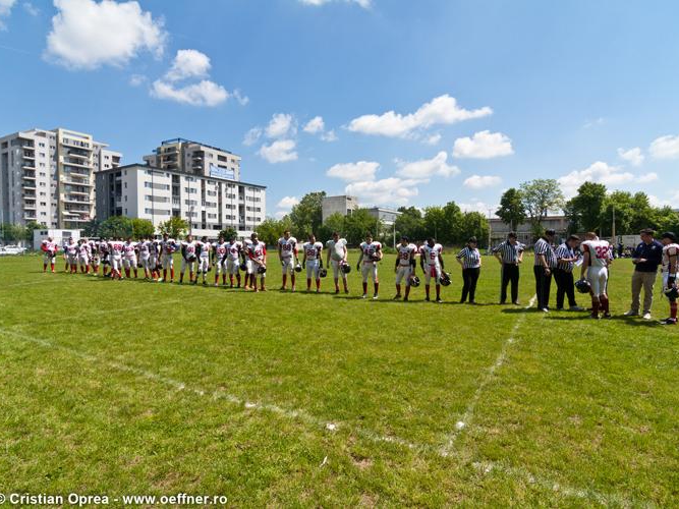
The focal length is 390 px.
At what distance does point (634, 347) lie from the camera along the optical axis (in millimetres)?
6926

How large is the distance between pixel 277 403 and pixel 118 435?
1659 mm

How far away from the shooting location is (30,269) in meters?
25.8

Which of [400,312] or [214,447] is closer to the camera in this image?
[214,447]

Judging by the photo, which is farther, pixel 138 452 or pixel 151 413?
pixel 151 413

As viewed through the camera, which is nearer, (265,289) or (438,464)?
(438,464)

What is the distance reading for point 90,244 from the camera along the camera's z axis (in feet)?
75.2

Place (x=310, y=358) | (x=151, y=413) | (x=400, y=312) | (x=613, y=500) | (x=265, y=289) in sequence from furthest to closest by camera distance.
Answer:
(x=265, y=289) > (x=400, y=312) > (x=310, y=358) > (x=151, y=413) > (x=613, y=500)

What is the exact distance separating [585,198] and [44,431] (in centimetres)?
9192

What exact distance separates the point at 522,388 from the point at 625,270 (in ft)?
89.0

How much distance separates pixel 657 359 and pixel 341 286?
11519 mm

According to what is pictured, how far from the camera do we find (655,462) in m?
3.42

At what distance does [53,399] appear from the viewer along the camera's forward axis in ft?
15.7

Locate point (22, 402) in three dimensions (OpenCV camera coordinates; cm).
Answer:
(-378, 177, 470)

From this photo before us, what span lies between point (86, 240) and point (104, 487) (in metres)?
23.1

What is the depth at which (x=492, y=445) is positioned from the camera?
375 cm

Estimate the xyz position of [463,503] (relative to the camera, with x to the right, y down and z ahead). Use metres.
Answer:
(0.96, 1.92, 2.97)

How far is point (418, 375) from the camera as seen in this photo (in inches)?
221

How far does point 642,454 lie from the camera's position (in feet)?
11.7

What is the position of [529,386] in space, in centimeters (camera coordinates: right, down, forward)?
(256, 177, 517)

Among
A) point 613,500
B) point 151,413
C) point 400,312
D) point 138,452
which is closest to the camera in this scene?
point 613,500

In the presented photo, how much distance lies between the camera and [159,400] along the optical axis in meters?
4.78

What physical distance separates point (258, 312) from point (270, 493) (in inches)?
293
